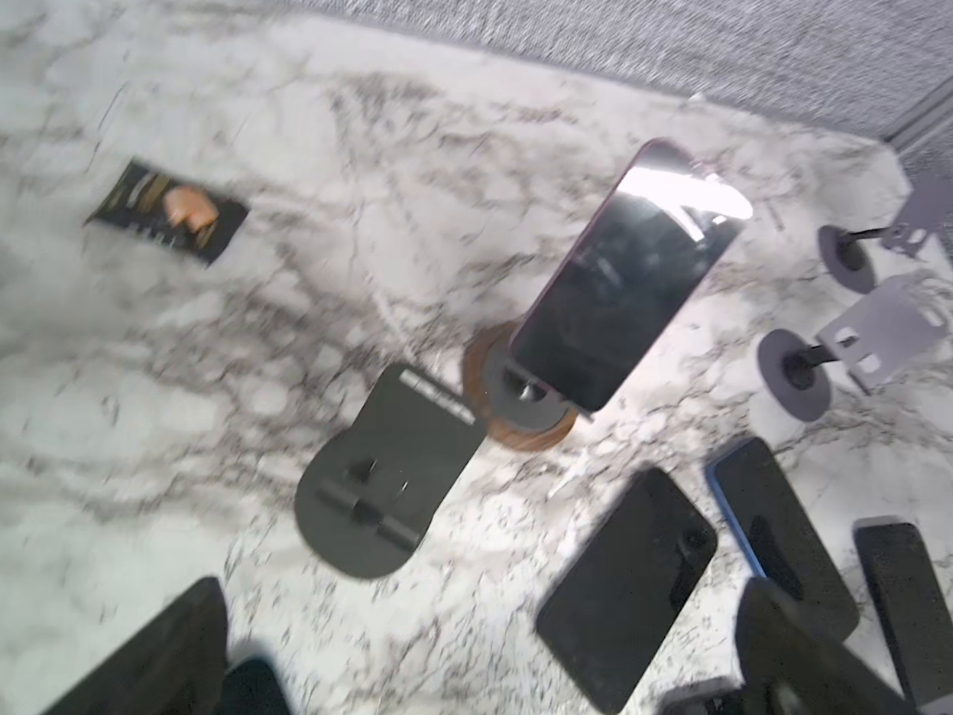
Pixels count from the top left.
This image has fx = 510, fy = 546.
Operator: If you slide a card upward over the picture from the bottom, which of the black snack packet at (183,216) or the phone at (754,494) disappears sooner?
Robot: the phone
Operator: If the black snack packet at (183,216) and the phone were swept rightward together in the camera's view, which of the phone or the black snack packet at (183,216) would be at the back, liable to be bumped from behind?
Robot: the black snack packet
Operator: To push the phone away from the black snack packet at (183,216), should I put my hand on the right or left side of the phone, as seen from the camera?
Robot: left
